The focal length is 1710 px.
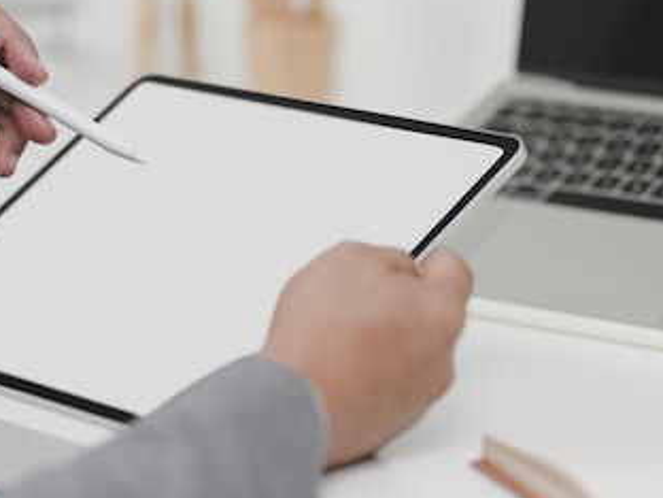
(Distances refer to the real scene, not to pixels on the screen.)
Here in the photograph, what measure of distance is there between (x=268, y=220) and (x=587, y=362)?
0.17 m

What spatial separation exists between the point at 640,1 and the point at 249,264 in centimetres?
51

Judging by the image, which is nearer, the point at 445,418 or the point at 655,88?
the point at 445,418

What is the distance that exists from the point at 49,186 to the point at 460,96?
959mm

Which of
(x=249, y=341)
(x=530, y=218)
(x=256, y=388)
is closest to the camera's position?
(x=256, y=388)

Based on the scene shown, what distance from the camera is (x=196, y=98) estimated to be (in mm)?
897

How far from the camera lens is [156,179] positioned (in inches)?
33.8

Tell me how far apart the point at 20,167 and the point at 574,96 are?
16.2 inches

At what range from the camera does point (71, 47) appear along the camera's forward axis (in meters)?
2.17

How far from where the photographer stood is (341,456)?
0.66 metres

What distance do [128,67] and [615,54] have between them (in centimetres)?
107

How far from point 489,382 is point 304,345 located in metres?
0.18

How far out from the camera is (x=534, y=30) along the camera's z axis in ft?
3.99

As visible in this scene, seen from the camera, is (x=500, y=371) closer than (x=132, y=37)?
Yes

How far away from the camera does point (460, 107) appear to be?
1802mm

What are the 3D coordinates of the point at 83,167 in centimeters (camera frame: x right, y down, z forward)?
(-13, -4, 90)

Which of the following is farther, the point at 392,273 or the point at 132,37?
the point at 132,37

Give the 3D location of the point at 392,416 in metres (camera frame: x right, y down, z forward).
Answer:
(0.02, 0.06, 0.66)

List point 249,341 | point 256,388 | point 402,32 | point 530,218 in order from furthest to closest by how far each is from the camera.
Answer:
point 402,32 > point 530,218 > point 249,341 > point 256,388

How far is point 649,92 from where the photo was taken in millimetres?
1166

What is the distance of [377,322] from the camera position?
0.65 meters

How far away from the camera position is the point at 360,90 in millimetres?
1907

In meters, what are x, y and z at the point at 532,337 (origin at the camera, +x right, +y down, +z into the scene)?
(0.10, 0.05, 0.88)
